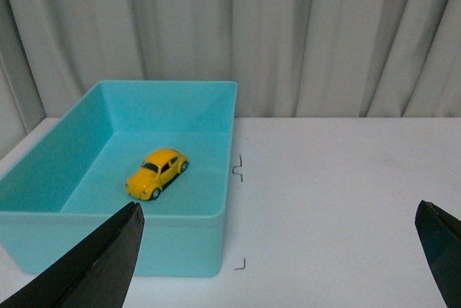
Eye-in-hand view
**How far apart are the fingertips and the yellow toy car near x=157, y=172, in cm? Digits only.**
37.5

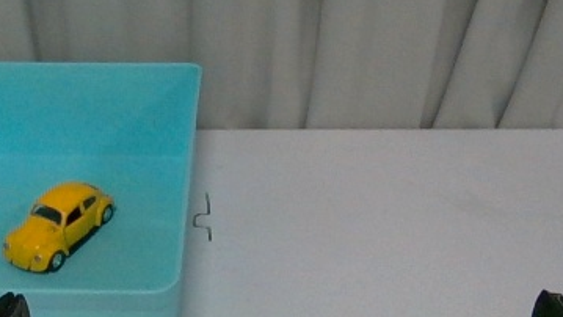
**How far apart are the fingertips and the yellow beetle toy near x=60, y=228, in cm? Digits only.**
38.7

